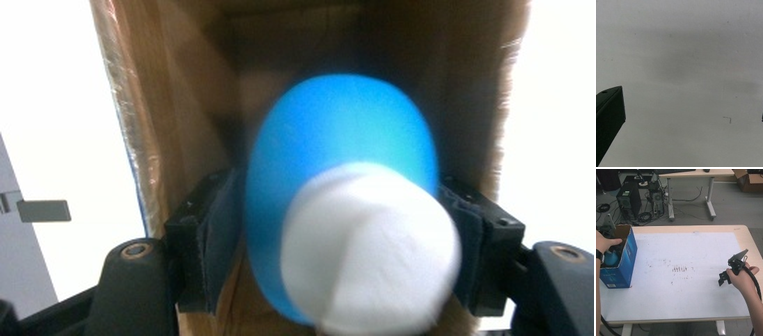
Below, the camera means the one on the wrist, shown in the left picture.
> Relative to the camera, is the spot at (576, 20) farther off than the spot at (456, 87)?
yes
> Determine whether the spot at (421, 80) is positioned at a distance of less than 300 mm from the camera.
yes
> the spot at (192, 20) or the spot at (268, 61) nearer to camera
That would be the spot at (192, 20).
> please estimate depth for the spot at (329, 14)
It's roughly 218 mm from the lens.
